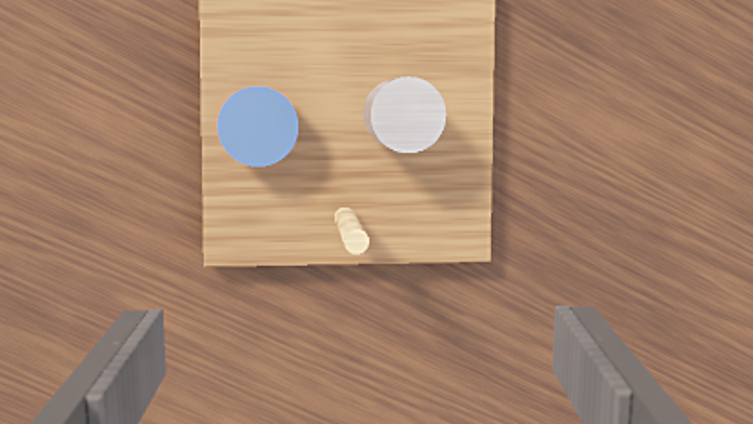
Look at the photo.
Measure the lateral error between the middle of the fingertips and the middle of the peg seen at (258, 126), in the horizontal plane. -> 37 millimetres
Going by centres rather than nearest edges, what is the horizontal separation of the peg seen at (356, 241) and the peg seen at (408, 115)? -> 49 millimetres
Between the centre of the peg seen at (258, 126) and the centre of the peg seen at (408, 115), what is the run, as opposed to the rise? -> 57 millimetres
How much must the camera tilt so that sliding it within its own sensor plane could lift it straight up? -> 79°
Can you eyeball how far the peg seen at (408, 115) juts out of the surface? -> 31 millimetres
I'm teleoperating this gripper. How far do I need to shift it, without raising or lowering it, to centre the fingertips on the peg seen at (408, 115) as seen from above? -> 48 millimetres
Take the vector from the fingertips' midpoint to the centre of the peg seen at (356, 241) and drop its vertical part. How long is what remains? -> 15 millimetres
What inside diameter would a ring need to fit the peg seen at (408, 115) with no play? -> 29 millimetres
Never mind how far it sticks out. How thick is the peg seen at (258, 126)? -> 31 millimetres
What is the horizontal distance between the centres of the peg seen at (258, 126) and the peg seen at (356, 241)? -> 52 millimetres
